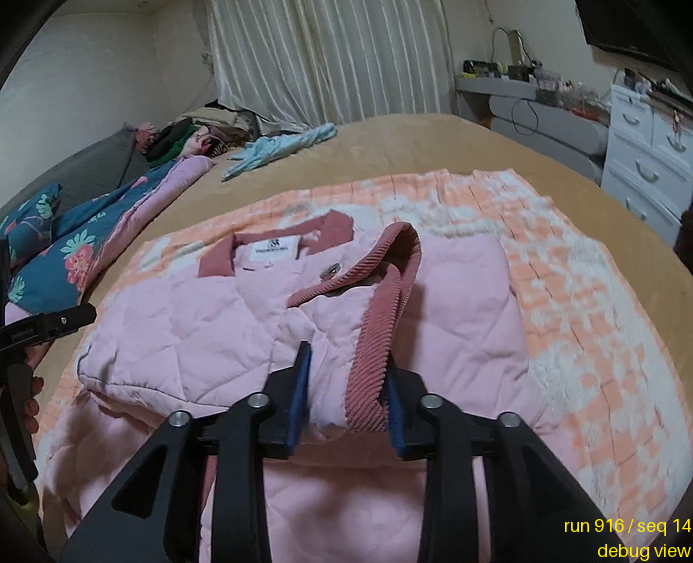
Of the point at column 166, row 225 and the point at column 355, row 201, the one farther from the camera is the point at column 166, row 225.
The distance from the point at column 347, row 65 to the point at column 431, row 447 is 106 inches.
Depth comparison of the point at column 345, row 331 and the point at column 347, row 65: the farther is the point at column 347, row 65.
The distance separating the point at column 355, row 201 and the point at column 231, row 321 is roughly 14 inches.
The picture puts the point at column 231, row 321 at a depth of 6 inches.
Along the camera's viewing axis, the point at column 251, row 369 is 5 inches out.
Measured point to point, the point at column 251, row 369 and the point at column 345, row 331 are 2 inches apart.
